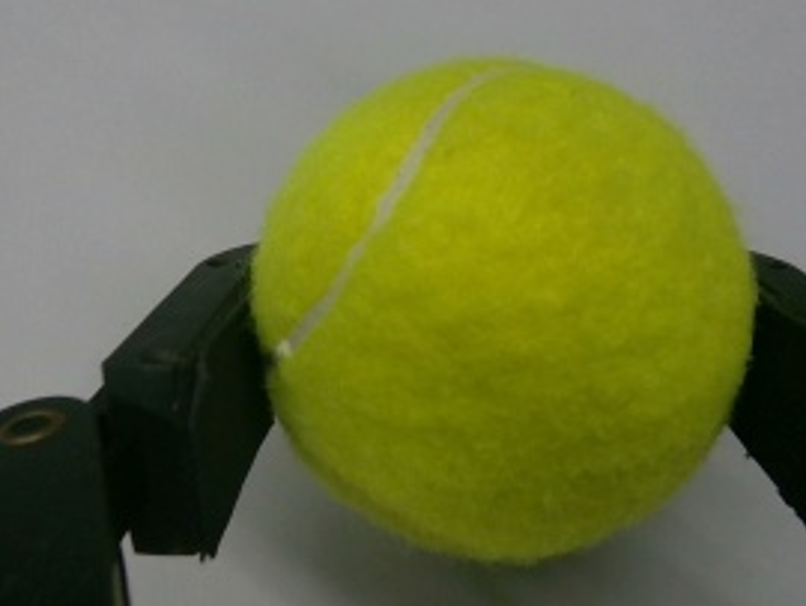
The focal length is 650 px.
The yellow-green tennis ball less wide than 0.024 metres?
[A] Yes [B] No
Answer:
[B] No
How far is the yellow-green tennis ball from where the picture was taken?
[A] 0.036 metres [B] 0.064 metres
Answer:
[B] 0.064 metres
